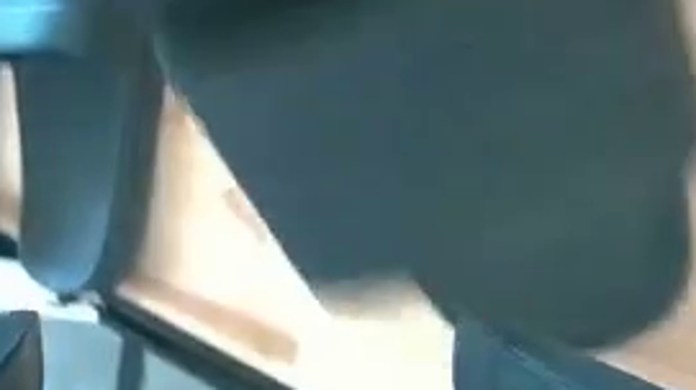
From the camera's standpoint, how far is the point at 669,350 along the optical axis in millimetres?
285

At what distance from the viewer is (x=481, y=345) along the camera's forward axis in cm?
10.4

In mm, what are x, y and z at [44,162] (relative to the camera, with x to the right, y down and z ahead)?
(-155, -17, 408)

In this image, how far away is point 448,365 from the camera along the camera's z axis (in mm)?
326

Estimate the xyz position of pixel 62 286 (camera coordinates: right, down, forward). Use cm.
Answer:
(-14.7, 4.7, 41.3)

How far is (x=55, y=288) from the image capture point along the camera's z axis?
0.416 metres

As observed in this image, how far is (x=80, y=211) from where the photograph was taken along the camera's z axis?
0.399 m

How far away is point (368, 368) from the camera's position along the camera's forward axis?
0.346m

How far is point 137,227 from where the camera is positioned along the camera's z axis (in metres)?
0.407

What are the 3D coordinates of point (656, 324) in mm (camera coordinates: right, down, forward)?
(93, 40, 279)

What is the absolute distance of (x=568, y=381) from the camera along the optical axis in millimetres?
88

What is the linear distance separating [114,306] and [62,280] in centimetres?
3.2

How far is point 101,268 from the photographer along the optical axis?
1.321ft
